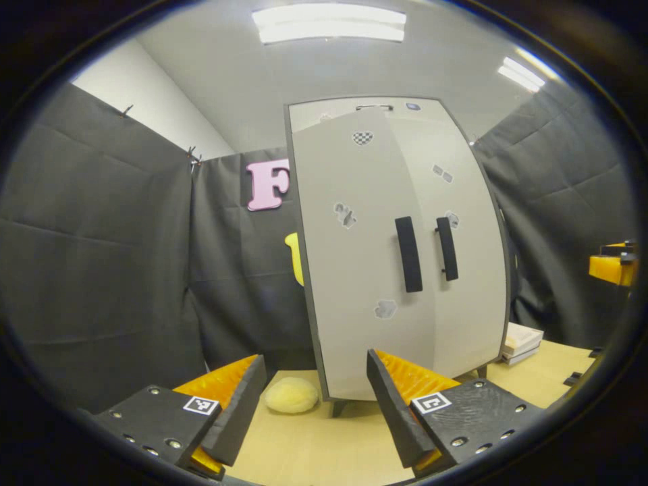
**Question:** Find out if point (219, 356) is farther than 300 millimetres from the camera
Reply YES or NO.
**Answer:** YES

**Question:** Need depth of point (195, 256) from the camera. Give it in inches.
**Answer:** Roughly 27.6 inches

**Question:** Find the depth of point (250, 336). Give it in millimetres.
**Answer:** Roughly 655 millimetres

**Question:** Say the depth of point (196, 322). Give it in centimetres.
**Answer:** Roughly 65.2 centimetres

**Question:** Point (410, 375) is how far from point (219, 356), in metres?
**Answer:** Roughly 0.818 metres

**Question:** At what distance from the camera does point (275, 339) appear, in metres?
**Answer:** Roughly 0.662 metres

